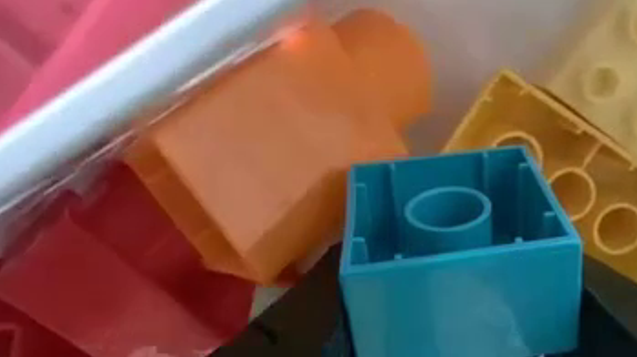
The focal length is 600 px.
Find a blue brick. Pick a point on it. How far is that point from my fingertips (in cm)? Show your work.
Where the fingertips would meet: pixel (464, 278), depth ~ 10.9 cm
Blue brick: pixel (464, 261), depth ~ 8.1 cm
Ahead = object depth - fingertip depth = 8.1 - 10.9 = -2.8 cm
Right of the fingertips ~ -0.3 cm
Down from the fingertips ~ -0.7 cm
Total distance = sqrt(ahead**2 + right**2 + down**2) = sqrt((-2.8)**2 + (-0.3)**2 + (-0.7)**2) = 2.9 cm
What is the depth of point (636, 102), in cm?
14.0
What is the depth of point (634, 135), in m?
0.142
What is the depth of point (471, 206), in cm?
9.8
